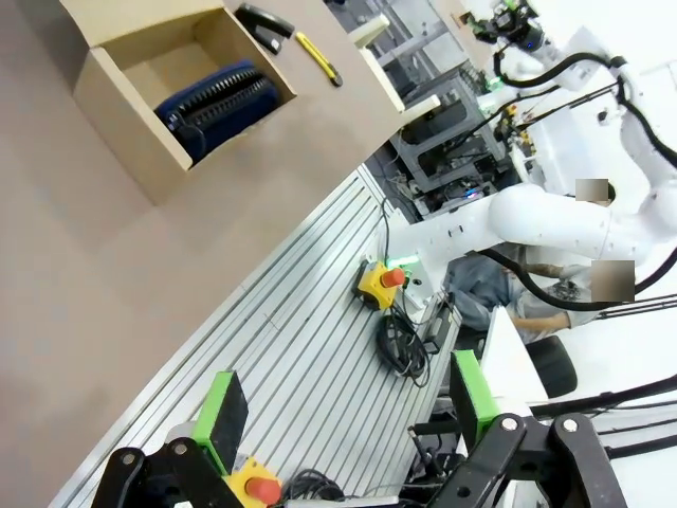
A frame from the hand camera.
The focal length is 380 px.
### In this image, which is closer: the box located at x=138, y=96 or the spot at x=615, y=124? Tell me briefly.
The box located at x=138, y=96 is closer.

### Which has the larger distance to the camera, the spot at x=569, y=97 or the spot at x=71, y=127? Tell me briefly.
The spot at x=569, y=97 is farther.

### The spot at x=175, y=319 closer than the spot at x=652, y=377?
yes

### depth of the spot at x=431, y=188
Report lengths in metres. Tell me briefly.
It's about 2.50 meters away.

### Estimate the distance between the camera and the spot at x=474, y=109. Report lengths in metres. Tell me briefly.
2.08 meters, roughly.

